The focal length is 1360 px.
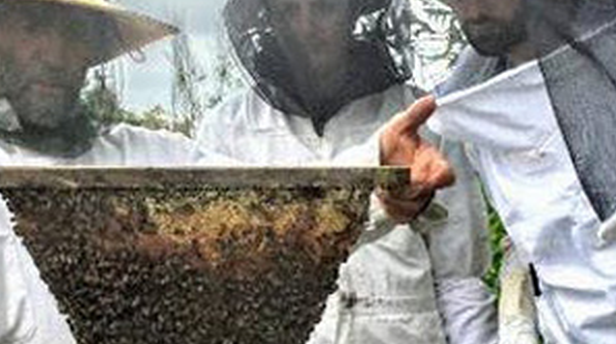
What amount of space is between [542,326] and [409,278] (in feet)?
1.16

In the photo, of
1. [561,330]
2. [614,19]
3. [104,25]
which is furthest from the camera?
[561,330]

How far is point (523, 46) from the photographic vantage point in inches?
131

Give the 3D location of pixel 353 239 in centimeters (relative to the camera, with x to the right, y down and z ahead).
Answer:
(7, 11, 213)

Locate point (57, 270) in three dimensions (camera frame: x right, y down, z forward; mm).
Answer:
(-365, 143, 1972)

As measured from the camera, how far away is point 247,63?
3649mm

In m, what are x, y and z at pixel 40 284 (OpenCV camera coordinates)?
(-0.45, 0.19, 2.28)

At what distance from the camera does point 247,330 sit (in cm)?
208

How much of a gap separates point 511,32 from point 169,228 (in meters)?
1.56

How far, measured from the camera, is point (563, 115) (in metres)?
2.02

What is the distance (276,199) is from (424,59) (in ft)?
7.88

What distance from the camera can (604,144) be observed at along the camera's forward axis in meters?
1.92

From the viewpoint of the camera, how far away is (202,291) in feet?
6.73

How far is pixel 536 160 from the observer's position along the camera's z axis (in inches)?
128

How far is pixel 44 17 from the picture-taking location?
8.23ft

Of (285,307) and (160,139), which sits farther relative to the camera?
(160,139)

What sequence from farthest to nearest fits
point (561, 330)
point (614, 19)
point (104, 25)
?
point (561, 330), point (104, 25), point (614, 19)

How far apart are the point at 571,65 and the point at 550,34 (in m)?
0.06

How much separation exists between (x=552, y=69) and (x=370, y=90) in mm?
1544

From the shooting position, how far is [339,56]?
3.55m

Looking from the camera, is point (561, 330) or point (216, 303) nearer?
point (216, 303)

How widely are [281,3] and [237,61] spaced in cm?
23
